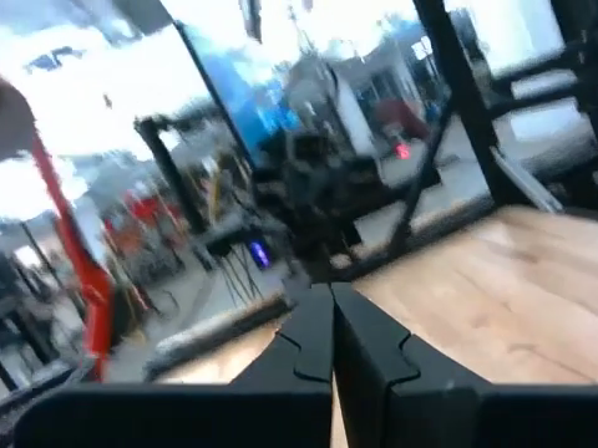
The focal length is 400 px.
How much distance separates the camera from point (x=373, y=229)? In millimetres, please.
About 1020 millimetres.
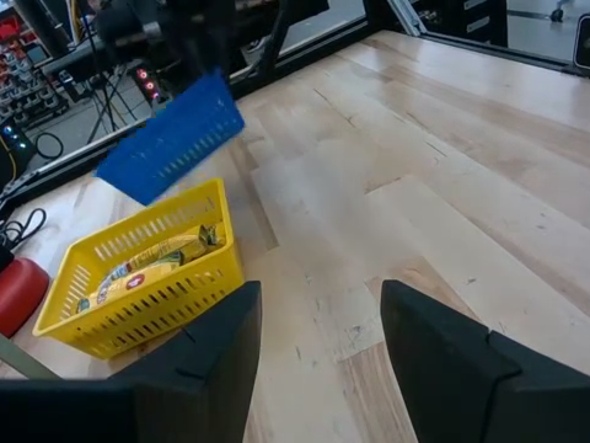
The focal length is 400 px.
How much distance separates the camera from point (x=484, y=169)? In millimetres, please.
About 323 millimetres.
